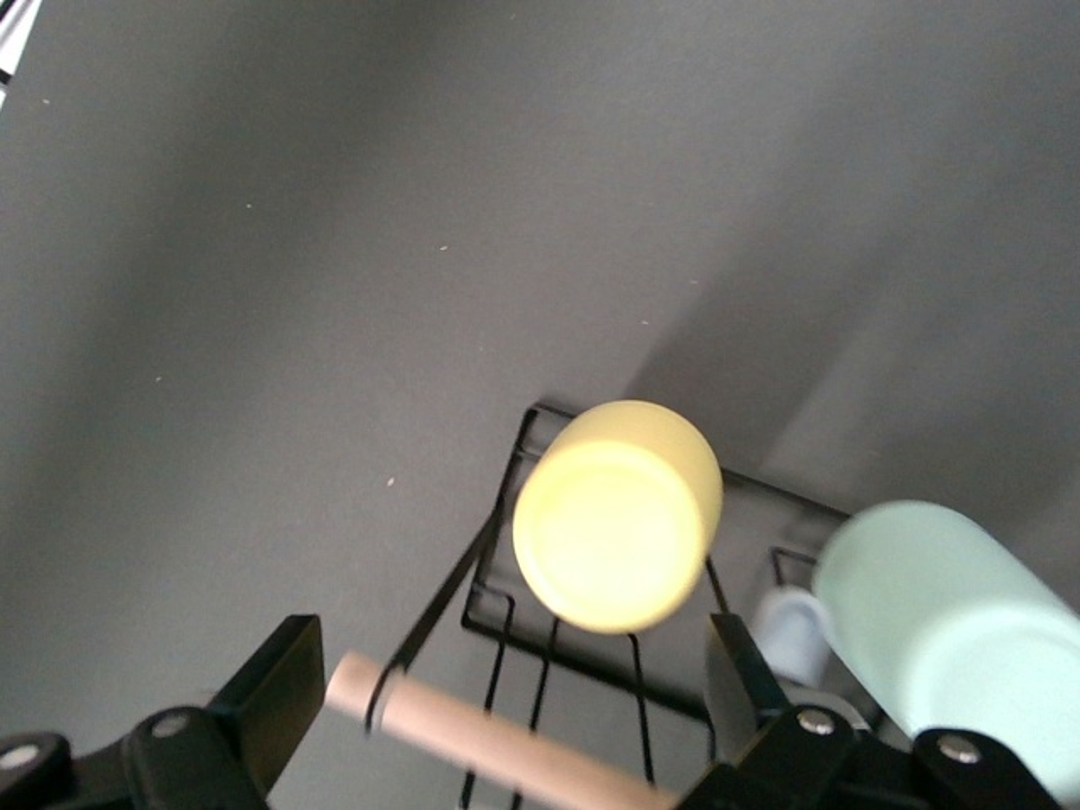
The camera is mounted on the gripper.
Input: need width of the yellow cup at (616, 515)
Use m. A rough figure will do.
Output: Approx. 0.05 m.
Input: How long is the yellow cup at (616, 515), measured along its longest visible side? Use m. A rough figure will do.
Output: Approx. 0.08 m.
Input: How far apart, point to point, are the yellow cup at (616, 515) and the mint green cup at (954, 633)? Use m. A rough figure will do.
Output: Approx. 0.10 m.
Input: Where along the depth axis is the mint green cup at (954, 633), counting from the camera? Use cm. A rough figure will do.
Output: Approx. 18 cm.
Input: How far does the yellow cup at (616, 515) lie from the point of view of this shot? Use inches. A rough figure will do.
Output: Approx. 7 in.
